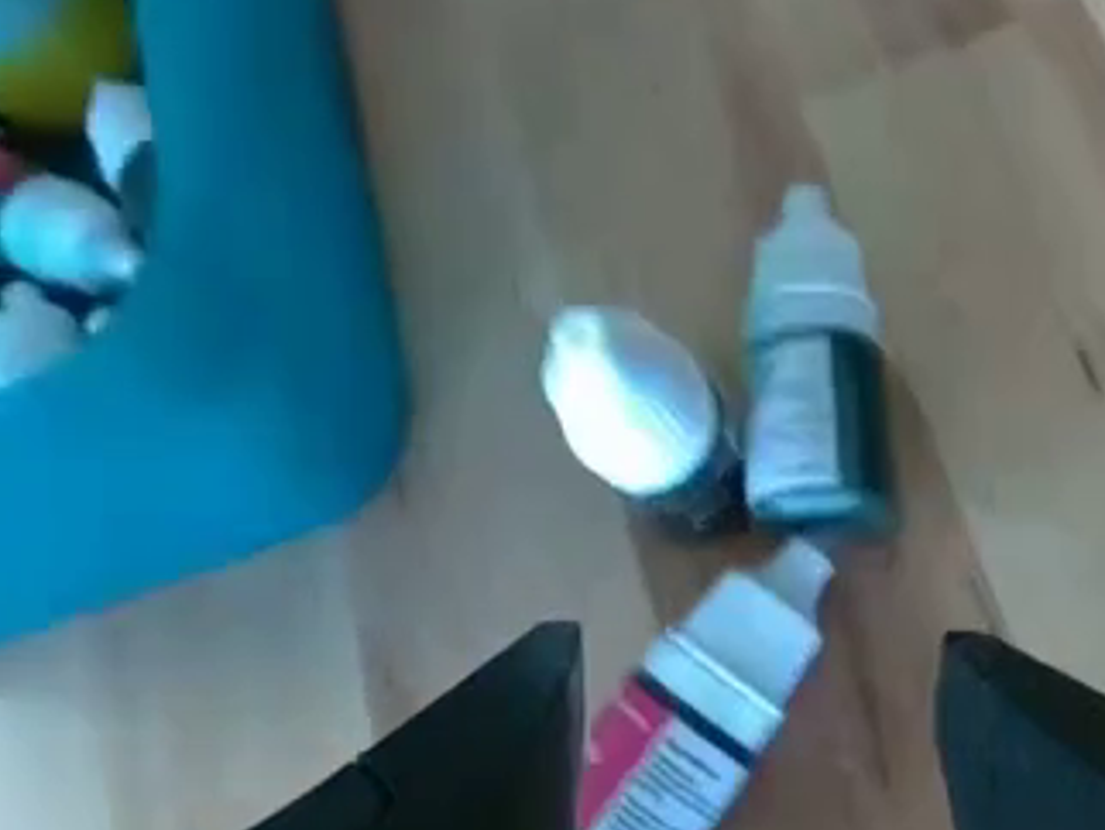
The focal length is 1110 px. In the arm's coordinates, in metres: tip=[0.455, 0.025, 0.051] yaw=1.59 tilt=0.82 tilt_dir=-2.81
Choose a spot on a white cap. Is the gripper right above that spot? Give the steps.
White cap: pixel (629, 413)
Going straight down, the gripper lands at: (850, 751)
Gap right in the image ≈ -0.015 m
Gap up in the image ≈ 0.031 m
Image right, in the arm's axes = (cos(yaw), sin(yaw)) = (cos(1.59), sin(1.59)) = (-0.019, 1.000)
Image up, in the arm's axes = (-sin(yaw), cos(yaw)) = (-1.000, -0.019)
Move = gap right × image right + gap up × image up = -0.015 × (-0.019, 1.000) + 0.031 × (-1.000, -0.019) = (-0.031, -0.016) m
Target = tip + move = (0.455, 0.025) + (-0.031, -0.016) = (0.424, 0.009) m
Distance to move = √((-0.031)² + (-0.016)²) = 0.035 m
Lined up (within 0.02 m)? 0.035 ≥ 0.02, so no
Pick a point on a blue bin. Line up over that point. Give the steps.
Blue bin: pixel (228, 382)
Going straight down, the gripper lands at: (850, 751)
Gap right in the image ≈ -0.066 m
Gap up in the image ≈ 0.040 m
Image right, in the arm's axes = (cos(yaw), sin(yaw)) = (cos(1.59), sin(1.59)) = (-0.019, 1.000)
Image up, in the arm's axes = (-sin(yaw), cos(yaw)) = (-1.000, -0.019)
Move = gap right × image right + gap up × image up = -0.066 × (-0.019, 1.000) + 0.040 × (-1.000, -0.019) = (-0.039, -0.067) m
Target = tip + move = (0.455, 0.025) + (-0.039, -0.067) = (0.416, -0.042) m
Distance to move = √((-0.039)² + (-0.067)²) = 0.078 m
Lined up to begin with (within 0.02 m)? 0.078 ≥ 0.02, so no
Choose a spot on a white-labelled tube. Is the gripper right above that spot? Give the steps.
White-labelled tube: pixel (681, 763)
Going straight down, the gripper lands at: (850, 751)
Gap right in the image ≈ -0.017 m
Gap up in the image ≈ -0.004 m
Image right, in the arm's axes = (cos(yaw), sin(yaw)) = (cos(1.59), sin(1.59)) = (-0.019, 1.000)
Image up, in the arm's axes = (-sin(yaw), cos(yaw)) = (-1.000, -0.019)
Move = gap right × image right + gap up × image up = -0.017 × (-0.019, 1.000) + (-0.004) × (-1.000, -0.019) = (0.004, -0.017) m
Target = tip + move = (0.455, 0.025) + (0.004, -0.017) = (0.459, 0.008) m
Distance to move = √(0.004² + (-0.017)²) = 0.017 m
Lined up (within 0.02 m)? 0.017 < 0.02, so yes
